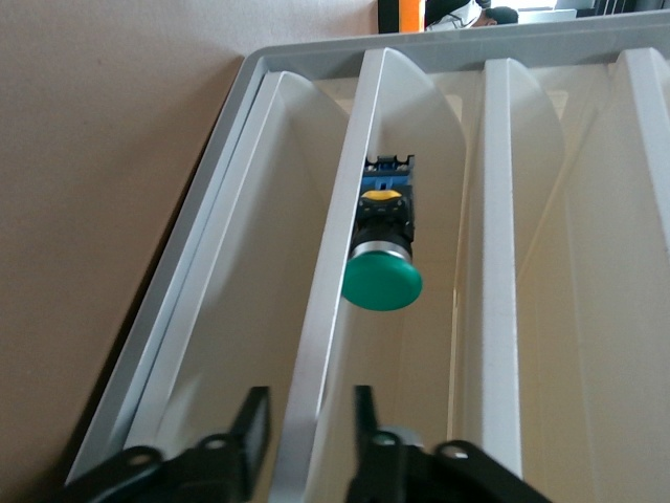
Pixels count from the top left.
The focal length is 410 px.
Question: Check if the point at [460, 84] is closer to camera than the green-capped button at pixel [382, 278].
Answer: nope

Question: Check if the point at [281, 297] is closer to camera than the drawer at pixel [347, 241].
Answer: nope

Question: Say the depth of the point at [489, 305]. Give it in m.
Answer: 0.155m

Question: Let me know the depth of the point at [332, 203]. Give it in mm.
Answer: 185mm

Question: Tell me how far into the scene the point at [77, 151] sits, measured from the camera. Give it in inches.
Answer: 5.9in

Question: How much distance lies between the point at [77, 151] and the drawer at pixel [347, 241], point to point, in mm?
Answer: 108mm

